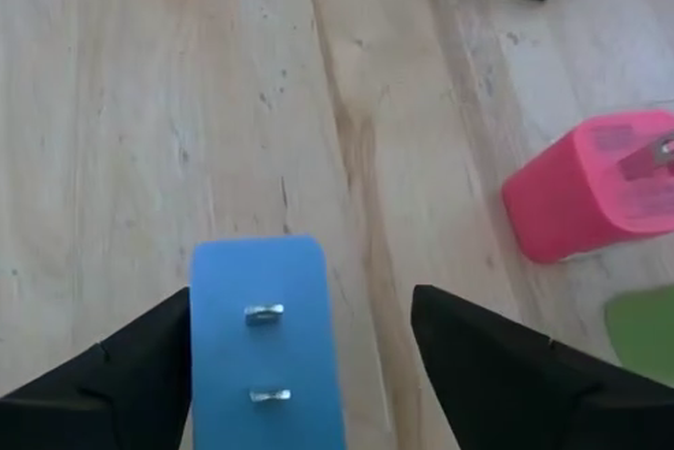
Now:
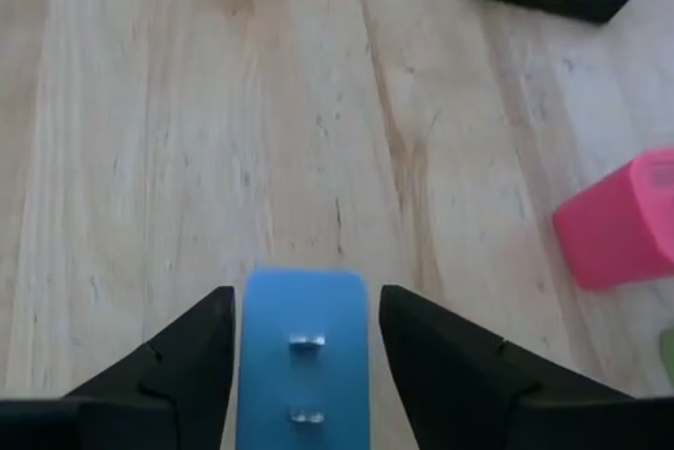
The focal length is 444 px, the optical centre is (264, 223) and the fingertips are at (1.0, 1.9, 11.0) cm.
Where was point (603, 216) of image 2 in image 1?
[550, 186]
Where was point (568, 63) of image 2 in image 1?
[512, 38]
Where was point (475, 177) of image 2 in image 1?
[423, 152]
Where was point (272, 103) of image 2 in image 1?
[213, 77]
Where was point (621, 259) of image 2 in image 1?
[568, 229]
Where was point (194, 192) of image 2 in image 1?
[129, 171]
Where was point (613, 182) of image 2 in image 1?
[558, 150]
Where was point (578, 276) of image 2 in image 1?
[527, 250]
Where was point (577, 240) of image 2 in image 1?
[525, 212]
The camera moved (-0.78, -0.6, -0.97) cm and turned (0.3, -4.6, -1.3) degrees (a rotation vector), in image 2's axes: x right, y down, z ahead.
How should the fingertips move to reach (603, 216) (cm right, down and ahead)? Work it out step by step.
Match in image 1: (550, 186)
Lens distortion: small
Without the rotation = (550, 186) rotated by (-0.3, 4.6, 1.3) degrees = (604, 194)
Shift in y = 194 − 216 = -22 px
Pixels from centre = 194 − 223 = -29 px
Depth = (focal length × move down − pixels from centre × move ahead) ÷ shift = (444 × (-0.6) − (-29) × (-0.97)) ÷ (-22) = (-266.4 − 28.13) ÷ (-22) = -294.53 ÷ (-22) = 13.4 cm
Right of the camera ≈ 10.4 cm
Down from the camera ≈ -0.2 cm
From the fingertips = (right, down, depth) − fingertips = (10.4, -0.2, 13.4) − (1.0, 1.9, 11.0) = (9.4, -2.1, 2.4) cm
Between the fingers? no
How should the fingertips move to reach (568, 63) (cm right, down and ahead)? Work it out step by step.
Match in image 1: (512, 38)
Lens distortion: small
Without the rotation = (512, 38) rotated by (-0.3, 4.6, 1.3) degrees = (565, 38)
Shift in y = 38 − 63 = -25 px
Pixels from centre = 38 − 223 = -185 px
Depth = (focal length × move down − pixels from centre × move ahead) ÷ shift = (444 × (-0.6) − (-185) × (-0.97)) ÷ (-25) = (-266.4 − 179.45) ÷ (-25) = -445.85 ÷ (-25) = 17.8 cm
Right of the camera = (x − centre x) × depth ÷ focal length = (568 − 264) × 17.8 ÷ 444 = 12.2 cm
Down from the camera = (y − centre y) × depth ÷ focal length = (63 − 223) × 17.8 ÷ 444 = -6.4 cm
From the fingertips = (right, down, depth) − fingertips = (12.2, -6.4, 17.8) − (1.0, 1.9, 11.0) = (11.2, -8.3, 6.8) cm
Between the fingers? no
